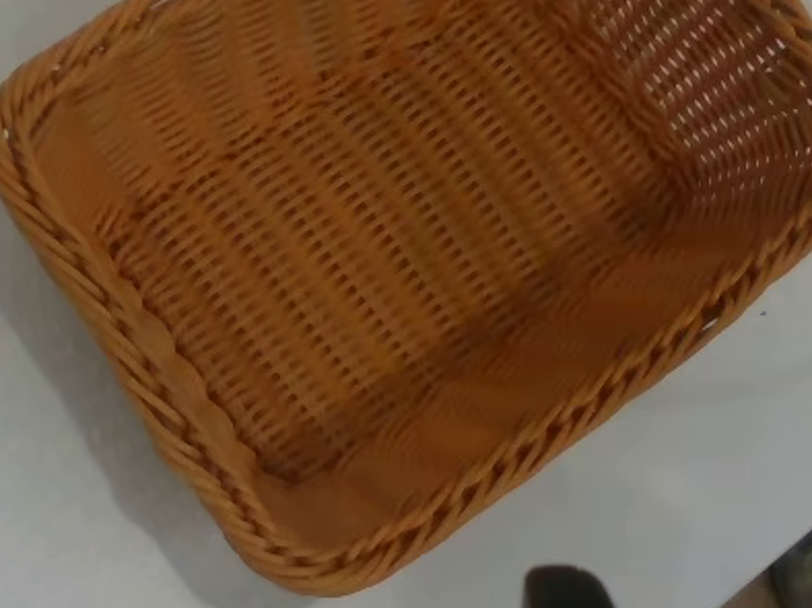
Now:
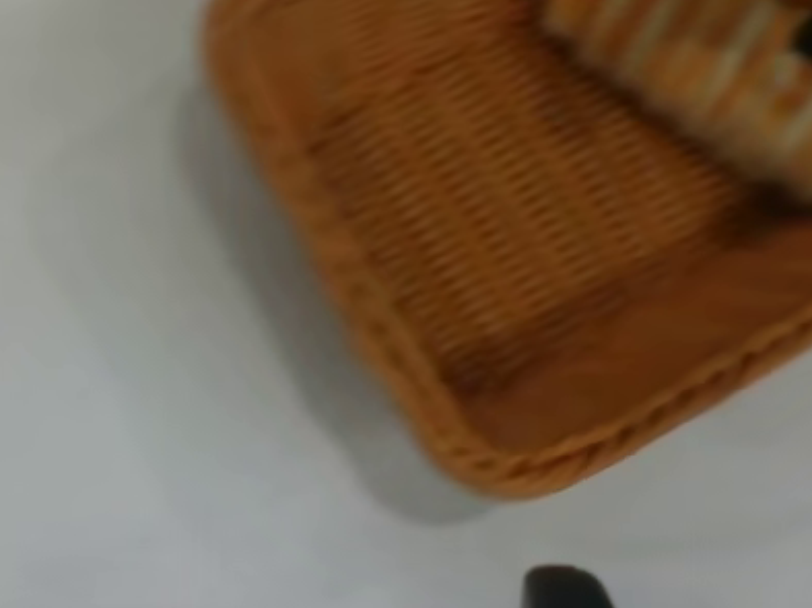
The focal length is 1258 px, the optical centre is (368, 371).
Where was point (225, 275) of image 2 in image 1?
[33, 372]
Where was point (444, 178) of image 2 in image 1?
[254, 262]
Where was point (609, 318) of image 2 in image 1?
[426, 392]
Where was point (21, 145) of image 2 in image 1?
out of view
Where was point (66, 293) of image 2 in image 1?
out of view
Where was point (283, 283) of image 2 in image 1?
[95, 377]
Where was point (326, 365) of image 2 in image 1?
[144, 459]
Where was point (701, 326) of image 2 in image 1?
[512, 399]
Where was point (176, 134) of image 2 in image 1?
out of view
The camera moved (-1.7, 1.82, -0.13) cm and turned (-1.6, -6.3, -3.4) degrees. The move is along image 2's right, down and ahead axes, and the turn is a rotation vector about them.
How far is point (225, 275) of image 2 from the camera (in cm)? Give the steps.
In image 1: (33, 372)
Lens distortion: small
With the camera's turn undone = (33, 372) rotated by (1.6, 6.3, 3.4) degrees = (179, 322)
Disparity in y = 322 - 275 = 47 px
Pixels from centre = 322 - 371 = -49 px
Depth = (focal length * move down - pixels from centre * move ahead) / disparity = (1258 * 1.82 - (-49) * (-0.13)) / 47 = (2289.56 - 6.37) / 47 = 2283.19 / 47 = 48.6 cm
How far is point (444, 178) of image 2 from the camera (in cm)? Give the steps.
In image 1: (254, 262)
Lens distortion: small
With the camera's turn undone = (254, 262) rotated by (1.6, 6.3, 3.4) degrees = (400, 224)
Disparity in y = 224 - 178 = 46 px
Pixels from centre = 224 - 371 = -147 px
Depth = (focal length * move down - pixels from centre * move ahead) / disparity = (1258 * 1.82 - (-147) * (-0.13)) / 46 = (2289.56 - 19.11) / 46 = 2270.45 / 46 = 49.4 cm
